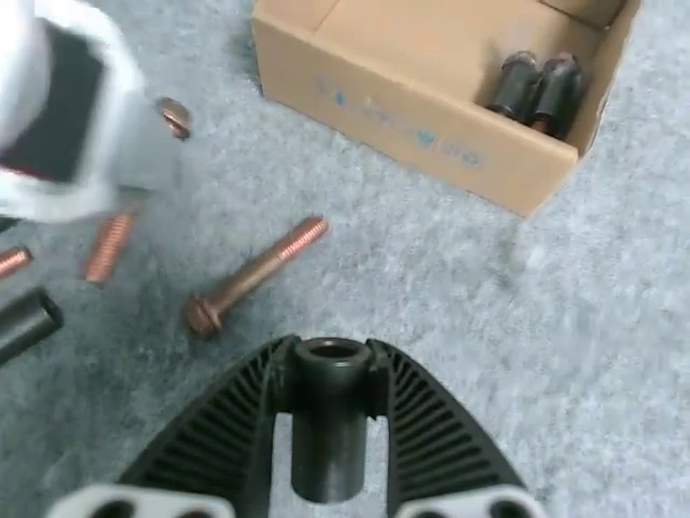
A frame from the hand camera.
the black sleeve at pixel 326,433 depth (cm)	11.7
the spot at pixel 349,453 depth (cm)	12.1
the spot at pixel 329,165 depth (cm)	24.5
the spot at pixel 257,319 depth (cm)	20.9
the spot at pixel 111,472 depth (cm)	18.1
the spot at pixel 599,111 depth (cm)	20.9
